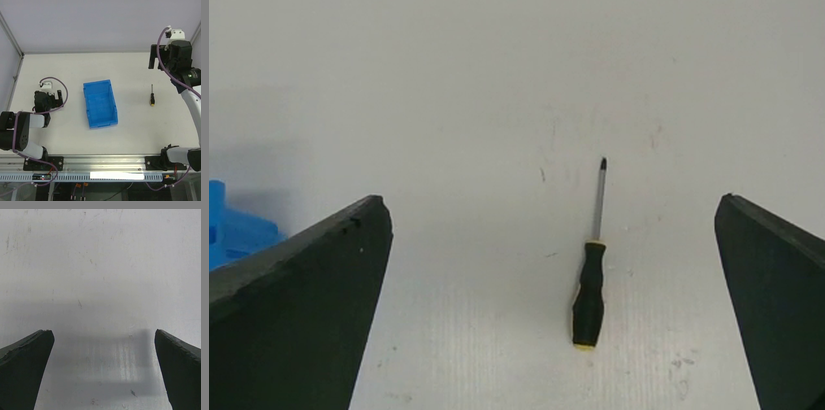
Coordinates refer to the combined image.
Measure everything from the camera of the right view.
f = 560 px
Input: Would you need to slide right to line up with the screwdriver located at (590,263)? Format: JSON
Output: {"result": true}
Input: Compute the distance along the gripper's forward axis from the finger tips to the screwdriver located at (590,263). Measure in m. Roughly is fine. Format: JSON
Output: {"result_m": 0.13}
